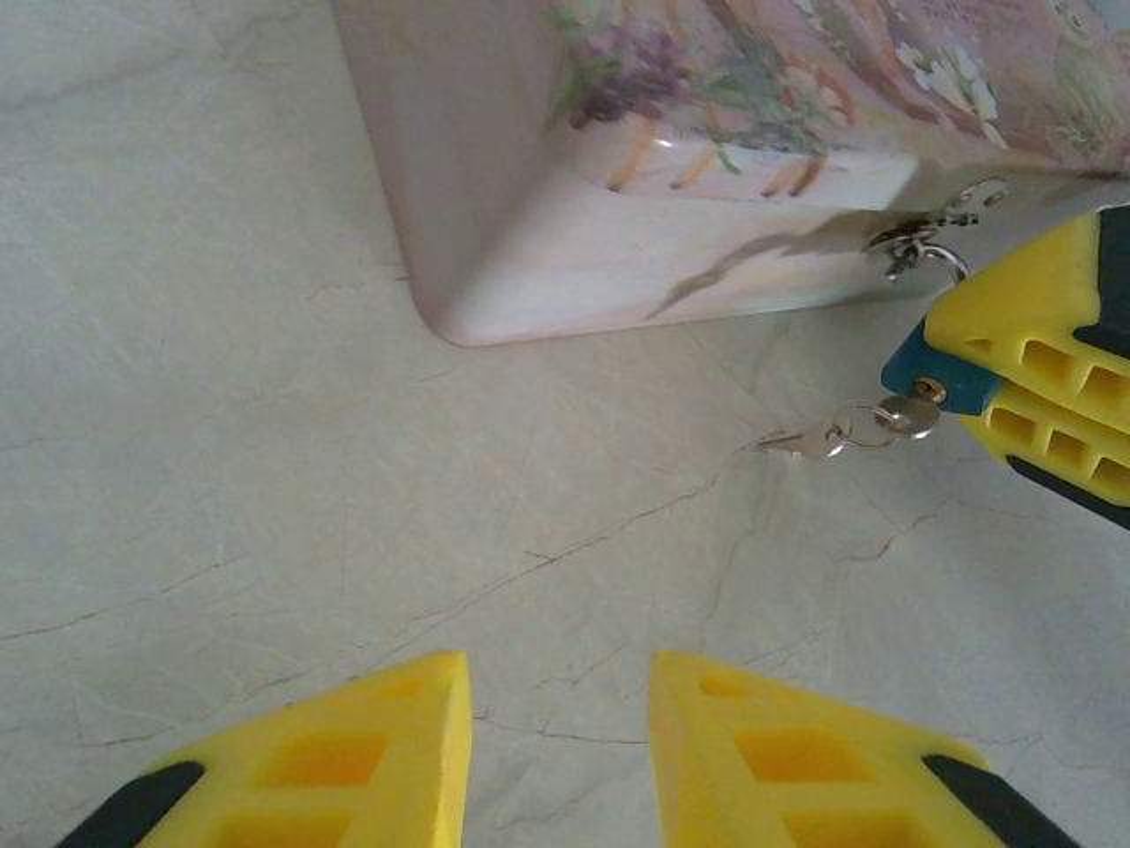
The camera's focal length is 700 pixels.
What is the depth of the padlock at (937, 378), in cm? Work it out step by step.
True size ≈ 2.5 cm
Edges: (897, 350), (984, 410)
Apparent size = √((984 − 897)² + (410 − 350)²) = 106 px
Depth = focal length × true size / apparent size = 700 × 2.5 / 106 = 16.5 cm
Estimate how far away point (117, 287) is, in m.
0.145
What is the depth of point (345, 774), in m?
0.074
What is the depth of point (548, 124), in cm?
11.2
